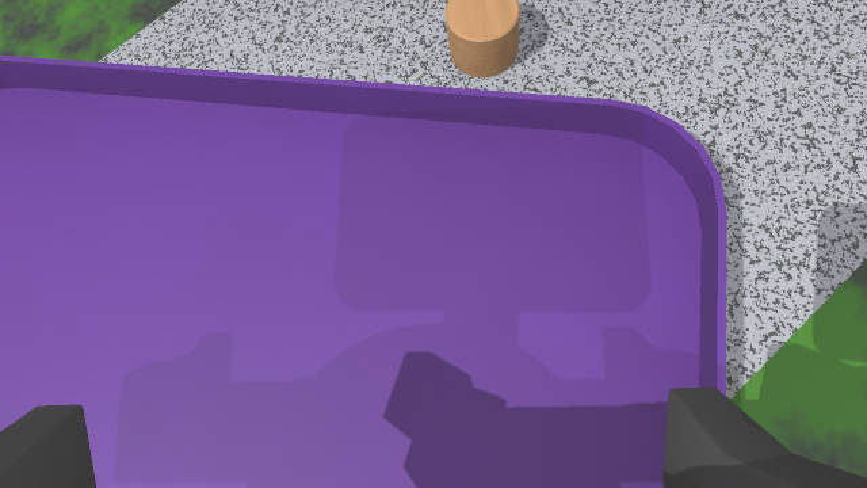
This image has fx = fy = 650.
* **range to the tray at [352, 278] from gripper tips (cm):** 9.8
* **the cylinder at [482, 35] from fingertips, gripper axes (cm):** 2.6 right / 7.4 up / 12.1 forward
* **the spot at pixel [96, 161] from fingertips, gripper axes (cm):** 10.7 left / 3.2 up / 13.2 forward
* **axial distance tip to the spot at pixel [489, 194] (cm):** 10.8
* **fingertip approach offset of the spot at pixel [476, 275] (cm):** 9.3
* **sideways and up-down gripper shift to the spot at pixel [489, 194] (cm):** 2.8 right / 2.5 up
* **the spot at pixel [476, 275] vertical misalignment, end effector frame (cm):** 0.2 up
